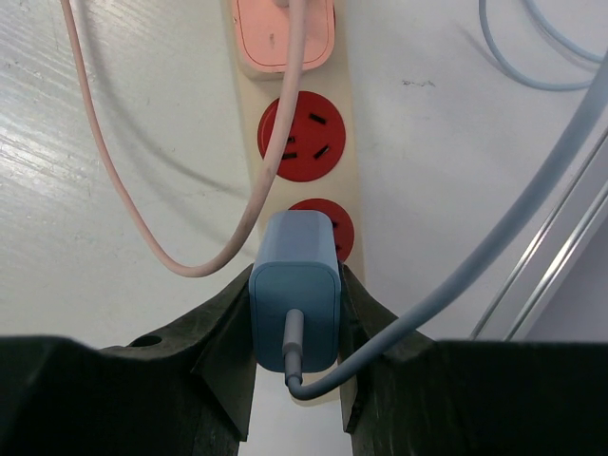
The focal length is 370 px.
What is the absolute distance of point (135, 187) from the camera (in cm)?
17.3

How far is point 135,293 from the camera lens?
188 millimetres

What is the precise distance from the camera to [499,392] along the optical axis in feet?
0.103

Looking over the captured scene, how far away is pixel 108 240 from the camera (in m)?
0.178

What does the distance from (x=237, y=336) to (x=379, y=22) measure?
163 mm

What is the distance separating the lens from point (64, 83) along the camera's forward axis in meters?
0.155

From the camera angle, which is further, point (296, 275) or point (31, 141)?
point (31, 141)

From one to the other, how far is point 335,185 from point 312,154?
0.018 m

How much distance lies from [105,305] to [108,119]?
0.091 meters

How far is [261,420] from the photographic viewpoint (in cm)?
6.4

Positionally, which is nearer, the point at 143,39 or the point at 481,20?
the point at 143,39

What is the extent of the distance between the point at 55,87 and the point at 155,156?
0.047 metres

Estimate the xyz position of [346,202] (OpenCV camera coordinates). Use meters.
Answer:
(0.016, -0.010, 0.167)

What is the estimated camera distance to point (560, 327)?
27.3 centimetres

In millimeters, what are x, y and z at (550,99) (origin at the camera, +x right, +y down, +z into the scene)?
(135, -72, 209)

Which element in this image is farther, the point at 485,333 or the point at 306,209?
the point at 485,333

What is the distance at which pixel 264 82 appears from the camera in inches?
5.71
